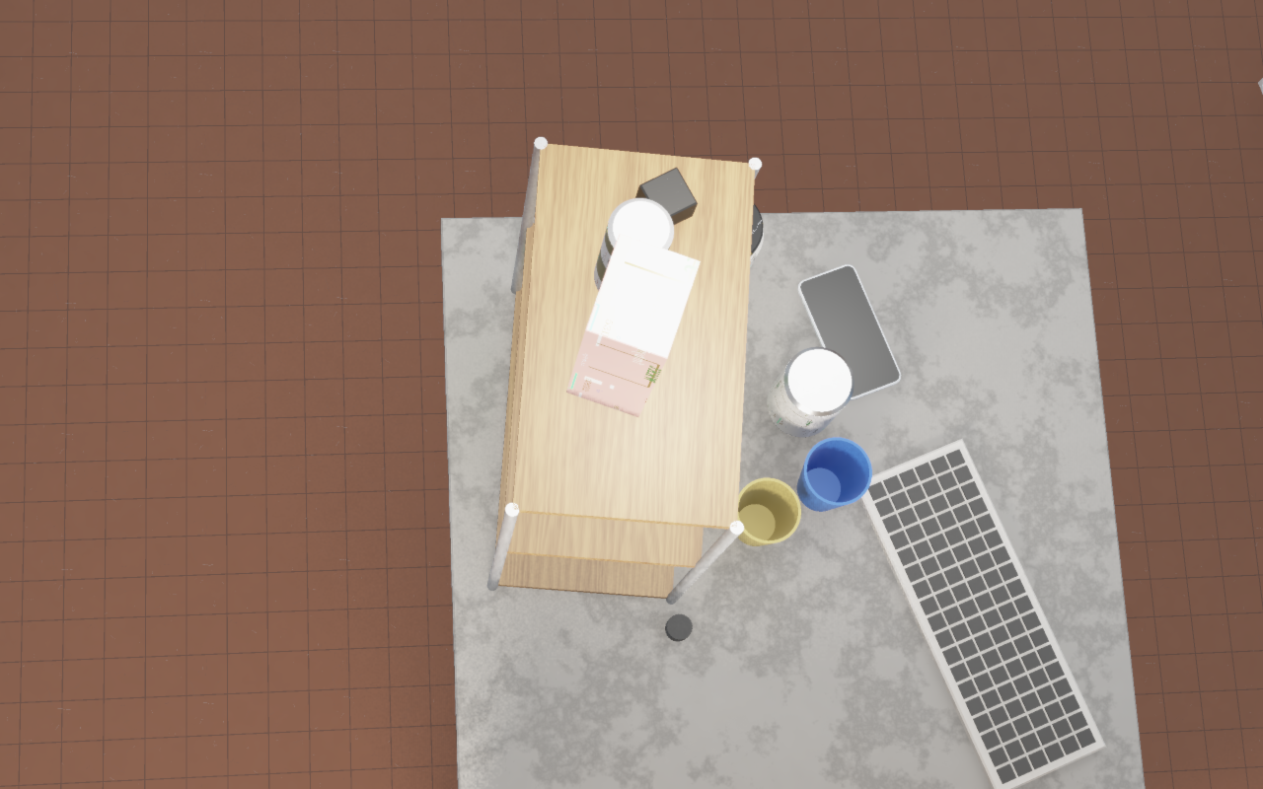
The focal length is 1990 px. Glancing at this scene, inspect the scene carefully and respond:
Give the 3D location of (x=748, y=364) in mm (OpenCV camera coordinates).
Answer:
(127, -33, 2164)

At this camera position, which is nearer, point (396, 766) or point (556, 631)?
point (556, 631)

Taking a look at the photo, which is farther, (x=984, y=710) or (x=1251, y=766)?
(x=1251, y=766)

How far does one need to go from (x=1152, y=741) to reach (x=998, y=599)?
1.04 metres

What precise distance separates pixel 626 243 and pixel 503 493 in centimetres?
64.0

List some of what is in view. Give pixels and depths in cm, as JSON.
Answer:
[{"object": "can", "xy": [810, 392], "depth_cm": 204.9}, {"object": "cube", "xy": [670, 194], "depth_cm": 168.9}]

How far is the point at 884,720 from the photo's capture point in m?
2.09

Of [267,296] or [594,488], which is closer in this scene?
[594,488]

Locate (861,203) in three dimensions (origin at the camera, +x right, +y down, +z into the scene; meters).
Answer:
(0.367, -0.304, 3.174)

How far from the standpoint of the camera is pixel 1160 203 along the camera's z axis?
3229 mm

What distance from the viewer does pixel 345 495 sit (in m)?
2.98

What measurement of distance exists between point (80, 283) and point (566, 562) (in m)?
1.25

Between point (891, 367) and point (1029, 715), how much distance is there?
1.308 ft

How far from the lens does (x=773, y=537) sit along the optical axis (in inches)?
82.77

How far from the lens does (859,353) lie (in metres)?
2.17

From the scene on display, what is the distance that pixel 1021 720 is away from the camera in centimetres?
208.6

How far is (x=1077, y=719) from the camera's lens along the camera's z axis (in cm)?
209.3

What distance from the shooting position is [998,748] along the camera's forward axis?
2.08 metres
